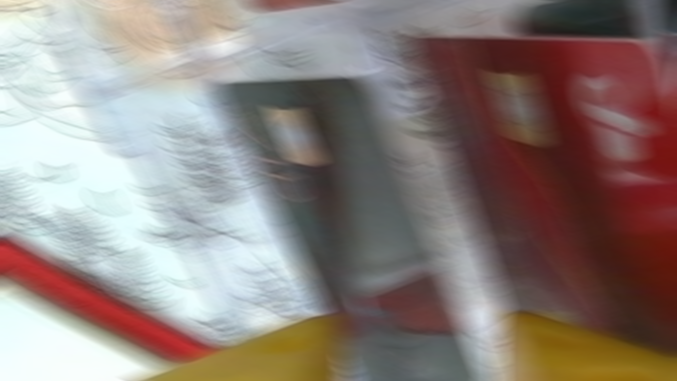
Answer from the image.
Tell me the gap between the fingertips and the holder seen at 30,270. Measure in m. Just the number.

0.107

